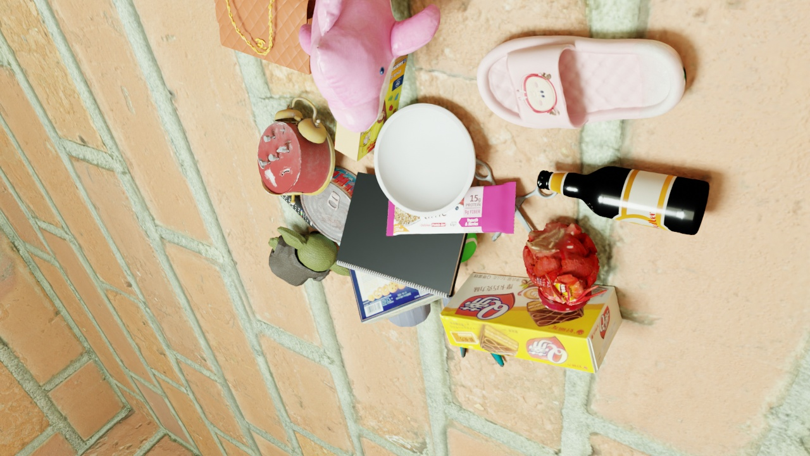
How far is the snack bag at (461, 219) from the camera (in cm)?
80.0
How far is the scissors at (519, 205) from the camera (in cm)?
78.2
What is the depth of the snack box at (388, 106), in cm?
77.0
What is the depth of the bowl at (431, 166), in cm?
78.4
